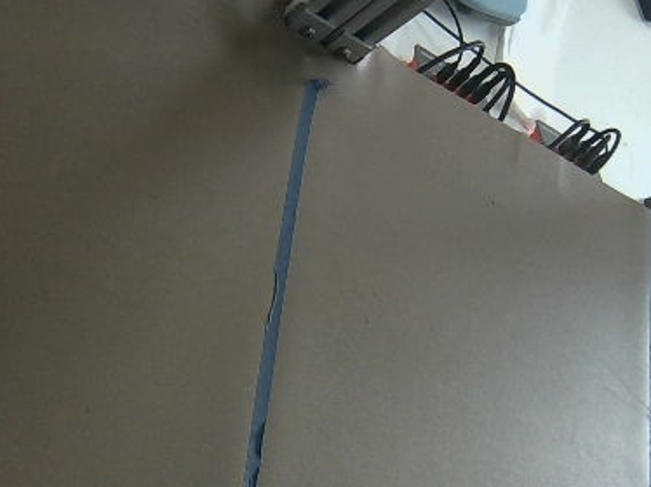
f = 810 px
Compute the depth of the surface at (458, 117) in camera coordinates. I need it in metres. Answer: 0.668 m
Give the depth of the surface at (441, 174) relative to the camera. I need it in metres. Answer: 0.637 m
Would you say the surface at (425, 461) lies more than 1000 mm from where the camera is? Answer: no
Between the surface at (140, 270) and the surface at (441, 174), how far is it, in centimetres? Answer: 27.3 cm
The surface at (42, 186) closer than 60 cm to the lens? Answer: yes
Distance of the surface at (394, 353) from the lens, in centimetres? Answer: 56.0 cm
